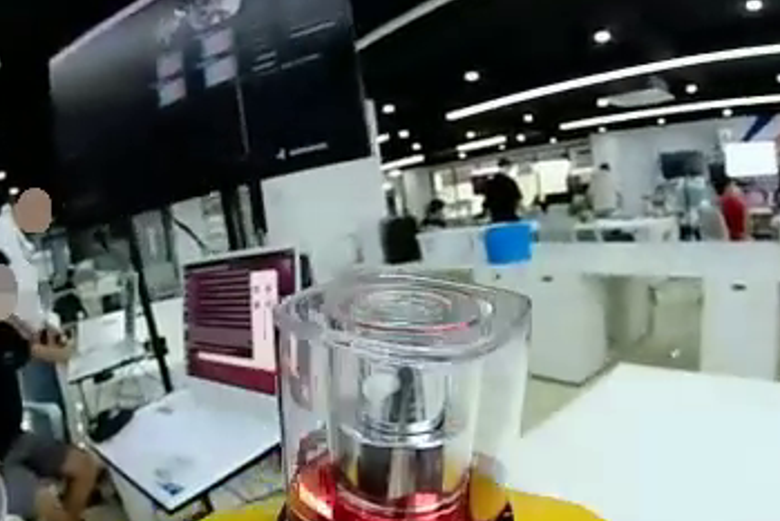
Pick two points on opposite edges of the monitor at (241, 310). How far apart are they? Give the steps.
True span ≈ 21.6 cm
Edges: (241, 253), (241, 387)
Span in pixels = 387 - 253 = 134 px
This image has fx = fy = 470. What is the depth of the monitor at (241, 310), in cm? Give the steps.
Distance from the camera = focal length · true span / span in pixels = 470 · 21.6 / 134 = 75.8 cm
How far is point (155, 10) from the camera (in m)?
0.566
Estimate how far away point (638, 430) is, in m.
0.803
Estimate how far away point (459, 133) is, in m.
5.602
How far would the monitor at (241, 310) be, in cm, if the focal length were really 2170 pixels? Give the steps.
Distance from the camera = focal length · true span / span in pixels = 2170 · 21.6 / 134 = 349.8 cm
